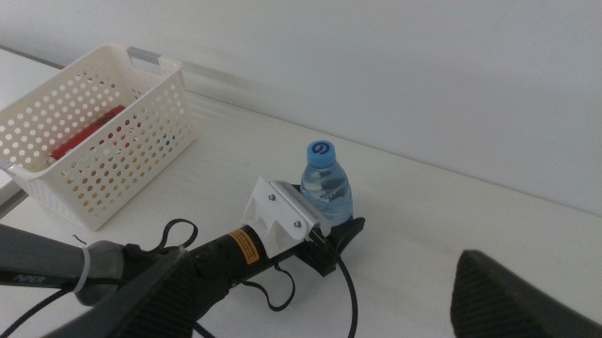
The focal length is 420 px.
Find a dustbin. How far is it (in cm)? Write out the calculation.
Pixel: (154, 127)
Opposite edges: (26, 191), (169, 59)
Span in pixels = √((169 - 26)² + (191 - 59)²) = 195 px
True span ≈ 26.8 cm
Distance from the camera = focal length × true span / span in pixels = 420 × 26.8 / 195 = 57.7 cm
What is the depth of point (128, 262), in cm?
37.8
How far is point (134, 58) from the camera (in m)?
0.739
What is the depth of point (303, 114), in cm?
74.9
